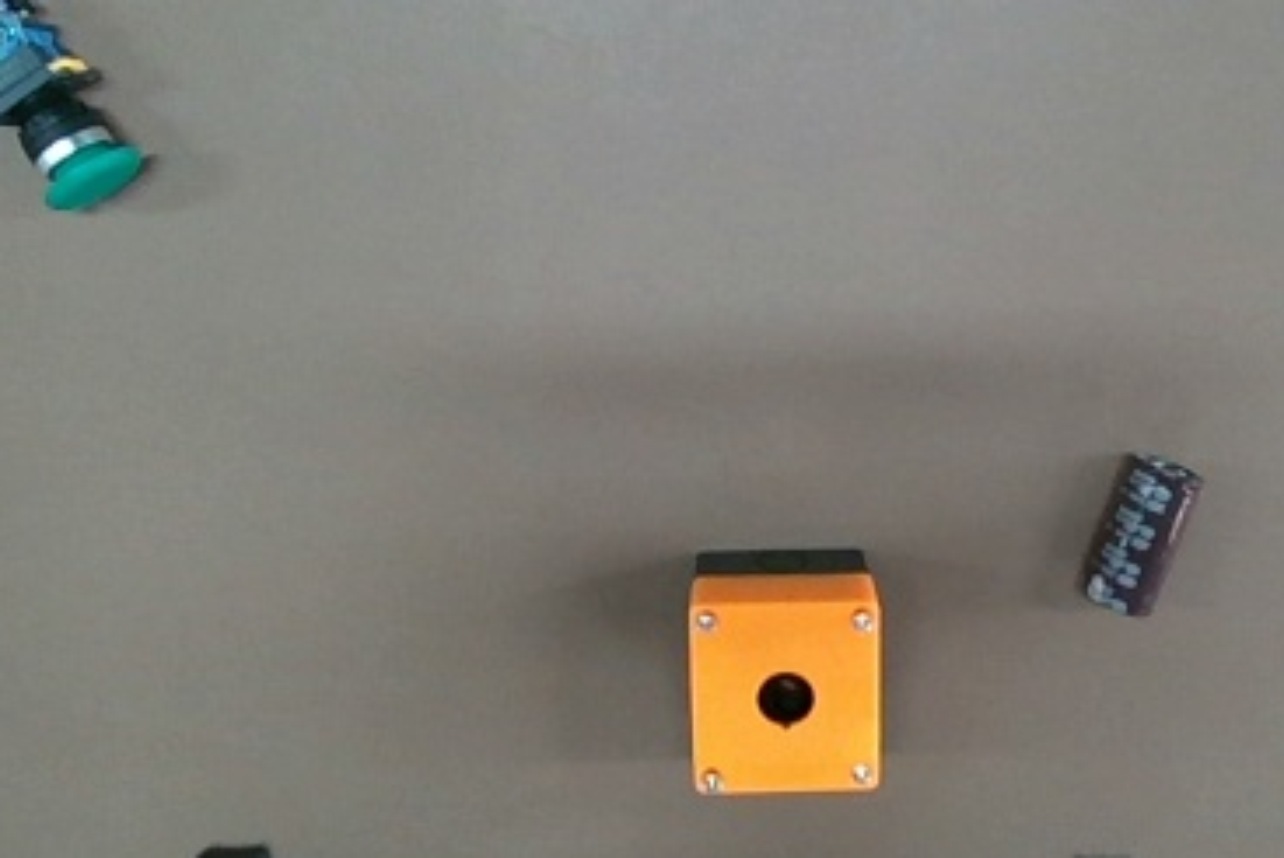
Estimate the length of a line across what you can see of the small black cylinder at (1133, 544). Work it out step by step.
Actual span ≈ 6.4 cm
Edge pixels: (1109, 606), (1167, 460)
Apparent span = √((1167 − 1109)² + (606 − 460)²) = 157 px
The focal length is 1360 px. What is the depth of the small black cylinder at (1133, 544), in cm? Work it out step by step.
Distance = focal length × actual span ÷ apparent span = 1360 × 6.4 ÷ 157 = 55.4 cm
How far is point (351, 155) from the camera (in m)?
0.529
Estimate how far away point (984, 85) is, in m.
0.527
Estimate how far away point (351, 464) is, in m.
0.556
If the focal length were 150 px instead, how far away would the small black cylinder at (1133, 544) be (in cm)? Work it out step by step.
Distance = focal length × actual span ÷ apparent span = 150 × 6.4 ÷ 157 = 6.1 cm
